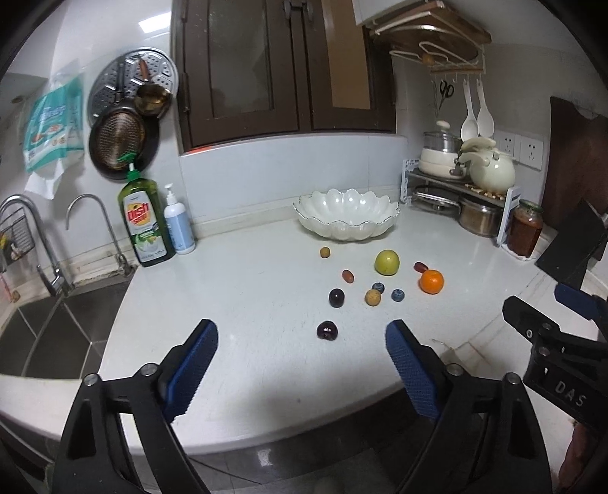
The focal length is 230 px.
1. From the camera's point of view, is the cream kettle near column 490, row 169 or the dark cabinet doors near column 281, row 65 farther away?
the dark cabinet doors
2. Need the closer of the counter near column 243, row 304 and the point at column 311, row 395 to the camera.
the point at column 311, row 395
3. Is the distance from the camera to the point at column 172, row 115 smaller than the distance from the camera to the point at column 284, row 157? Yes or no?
yes
